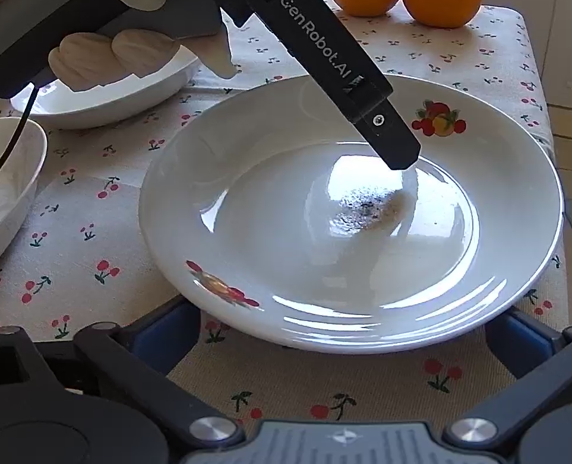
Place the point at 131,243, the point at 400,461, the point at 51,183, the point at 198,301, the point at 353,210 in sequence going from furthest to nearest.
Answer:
the point at 51,183
the point at 131,243
the point at 353,210
the point at 198,301
the point at 400,461

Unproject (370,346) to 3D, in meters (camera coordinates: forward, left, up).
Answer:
(0.105, -0.020, -0.028)

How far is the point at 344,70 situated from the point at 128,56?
8.9 cm

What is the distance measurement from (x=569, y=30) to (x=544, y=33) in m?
0.072

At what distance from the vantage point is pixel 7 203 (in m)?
0.244

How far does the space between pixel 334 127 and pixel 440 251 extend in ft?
0.284

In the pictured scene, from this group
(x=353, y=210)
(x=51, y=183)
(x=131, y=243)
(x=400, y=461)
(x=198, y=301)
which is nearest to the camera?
(x=400, y=461)

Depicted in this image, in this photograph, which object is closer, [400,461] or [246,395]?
[400,461]

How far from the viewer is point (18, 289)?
0.628ft

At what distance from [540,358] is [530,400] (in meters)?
0.034

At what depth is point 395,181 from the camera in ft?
0.614

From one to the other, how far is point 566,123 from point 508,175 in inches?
47.02

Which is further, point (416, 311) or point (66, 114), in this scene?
point (66, 114)

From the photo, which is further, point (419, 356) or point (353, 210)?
point (353, 210)

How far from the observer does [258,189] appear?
0.192 metres

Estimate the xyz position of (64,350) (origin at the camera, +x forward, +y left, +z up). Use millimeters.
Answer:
(85, 49, -26)

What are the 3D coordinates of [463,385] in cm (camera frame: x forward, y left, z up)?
(13.8, -5.9, -5.4)

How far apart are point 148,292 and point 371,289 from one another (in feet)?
0.315

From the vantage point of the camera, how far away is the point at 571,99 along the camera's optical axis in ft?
3.355

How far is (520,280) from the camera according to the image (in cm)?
11.6

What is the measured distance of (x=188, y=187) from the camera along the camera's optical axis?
0.587 ft

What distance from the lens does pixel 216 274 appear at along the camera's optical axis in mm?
148

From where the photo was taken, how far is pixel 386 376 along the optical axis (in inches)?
5.73
